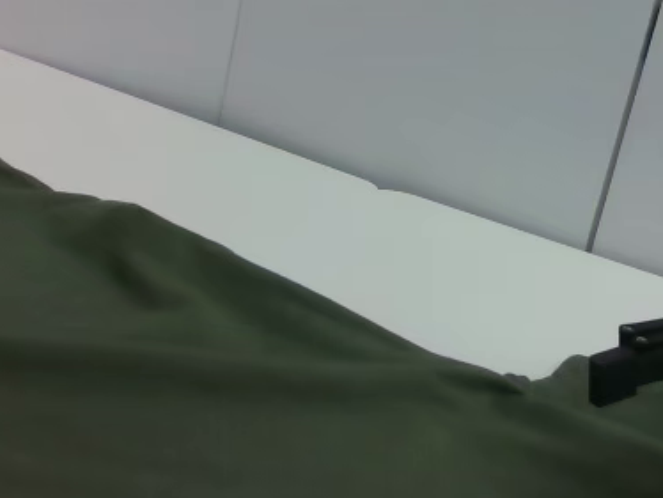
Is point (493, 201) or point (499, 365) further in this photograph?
point (493, 201)

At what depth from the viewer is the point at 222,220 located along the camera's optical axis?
75.1cm

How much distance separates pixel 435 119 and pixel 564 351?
0.349 meters

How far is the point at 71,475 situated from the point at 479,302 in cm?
35.8

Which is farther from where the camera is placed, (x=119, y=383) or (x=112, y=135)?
(x=112, y=135)

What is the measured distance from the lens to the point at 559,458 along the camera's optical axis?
491 millimetres

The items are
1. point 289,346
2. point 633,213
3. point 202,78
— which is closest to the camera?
point 289,346

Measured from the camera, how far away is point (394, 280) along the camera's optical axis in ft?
2.313

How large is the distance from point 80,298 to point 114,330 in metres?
0.042

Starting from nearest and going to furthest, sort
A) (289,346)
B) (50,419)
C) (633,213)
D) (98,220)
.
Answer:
1. (50,419)
2. (289,346)
3. (98,220)
4. (633,213)

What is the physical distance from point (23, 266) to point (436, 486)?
0.259 metres

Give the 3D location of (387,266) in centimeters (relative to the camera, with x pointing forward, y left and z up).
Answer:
(73.1, -3.8, -1.2)

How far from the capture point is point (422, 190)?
0.962 meters

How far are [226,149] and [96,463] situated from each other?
1.885ft

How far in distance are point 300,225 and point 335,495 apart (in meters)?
0.371

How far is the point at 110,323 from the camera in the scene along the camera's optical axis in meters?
0.531

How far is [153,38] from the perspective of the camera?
1.079 m

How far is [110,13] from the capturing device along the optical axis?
3.604 ft

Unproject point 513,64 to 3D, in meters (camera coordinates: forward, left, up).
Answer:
(0.903, -0.153, 0.156)

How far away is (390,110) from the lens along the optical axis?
3.169ft

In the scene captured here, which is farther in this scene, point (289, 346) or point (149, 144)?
point (149, 144)

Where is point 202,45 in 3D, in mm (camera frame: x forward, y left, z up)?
(1052, 126, 200)

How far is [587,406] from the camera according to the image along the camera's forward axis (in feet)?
1.807
